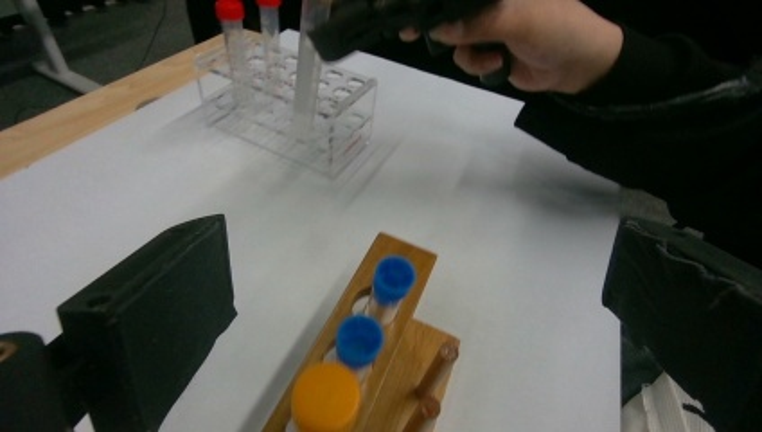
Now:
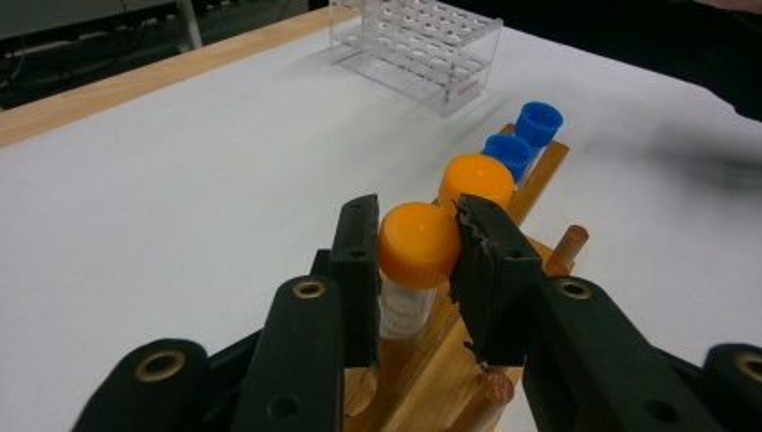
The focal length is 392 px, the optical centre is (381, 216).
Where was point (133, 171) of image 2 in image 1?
out of view
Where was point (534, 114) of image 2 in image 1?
[388, 275]
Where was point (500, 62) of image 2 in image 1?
[384, 103]
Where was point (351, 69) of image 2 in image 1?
[228, 131]
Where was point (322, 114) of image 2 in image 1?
[200, 193]
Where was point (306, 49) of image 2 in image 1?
[177, 107]
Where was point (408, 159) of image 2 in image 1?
[296, 237]
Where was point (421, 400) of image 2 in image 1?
out of view
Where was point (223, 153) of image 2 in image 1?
[84, 263]
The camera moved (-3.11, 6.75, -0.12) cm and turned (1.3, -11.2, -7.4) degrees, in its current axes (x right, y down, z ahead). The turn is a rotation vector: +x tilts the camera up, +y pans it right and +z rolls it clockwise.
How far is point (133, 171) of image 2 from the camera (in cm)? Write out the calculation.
In image 1: out of view, so can't triangulate
Estimated depth ≈ 29.2 cm
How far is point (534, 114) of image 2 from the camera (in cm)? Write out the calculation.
In image 1: (388, 275)
Lens distortion: small
With the camera's turn undone = (388, 275) rotated by (-1.3, 11.2, 7.4) degrees = (457, 291)
Shift in y = 291 - 114 = 177 px
Pixels from centre = 291 - 216 = 75 px
Depth = (focal length · move down - pixels from centre · move ahead) / shift = (392 · 6.75 - 75 · (-0.12)) / 177 = (2646 - (-9)) / 177 = 2655 / 177 = 15.0 cm
